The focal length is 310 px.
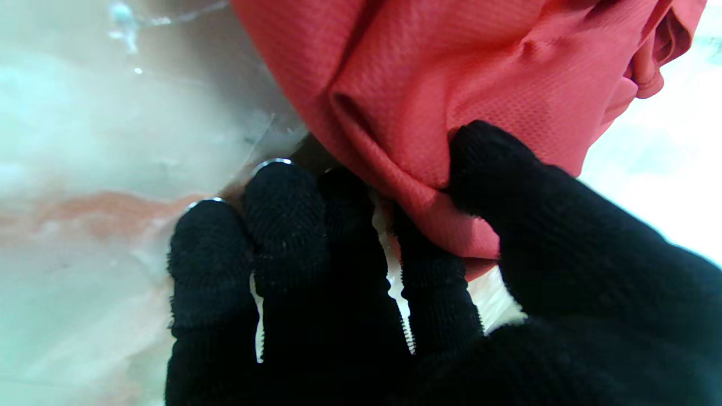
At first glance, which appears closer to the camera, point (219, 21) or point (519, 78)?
point (219, 21)

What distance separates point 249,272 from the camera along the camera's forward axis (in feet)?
0.295

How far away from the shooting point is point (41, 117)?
61mm

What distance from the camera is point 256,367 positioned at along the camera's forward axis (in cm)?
8.1

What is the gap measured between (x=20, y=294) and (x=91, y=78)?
0.182 feet

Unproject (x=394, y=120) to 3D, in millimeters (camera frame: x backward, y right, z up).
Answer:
(-77, 8, 20)

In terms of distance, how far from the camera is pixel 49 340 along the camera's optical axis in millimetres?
82

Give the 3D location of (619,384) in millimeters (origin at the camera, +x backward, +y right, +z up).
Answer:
(-41, 35, -25)

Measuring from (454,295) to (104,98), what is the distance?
0.106 meters

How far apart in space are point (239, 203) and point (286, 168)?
0.020 m

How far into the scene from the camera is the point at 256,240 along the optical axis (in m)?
0.090

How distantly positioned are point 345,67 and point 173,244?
0.218 ft

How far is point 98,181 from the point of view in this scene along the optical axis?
7.3 cm

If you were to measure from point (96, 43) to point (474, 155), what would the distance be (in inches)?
3.51

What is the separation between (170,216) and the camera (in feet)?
0.285

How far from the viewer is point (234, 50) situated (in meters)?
0.078

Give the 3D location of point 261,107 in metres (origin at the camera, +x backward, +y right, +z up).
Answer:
(-0.089, -0.029, 0.028)

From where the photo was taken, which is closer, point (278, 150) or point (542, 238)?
point (542, 238)

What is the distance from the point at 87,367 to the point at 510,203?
0.423ft

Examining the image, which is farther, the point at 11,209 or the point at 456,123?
the point at 456,123

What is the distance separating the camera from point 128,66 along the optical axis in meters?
0.066
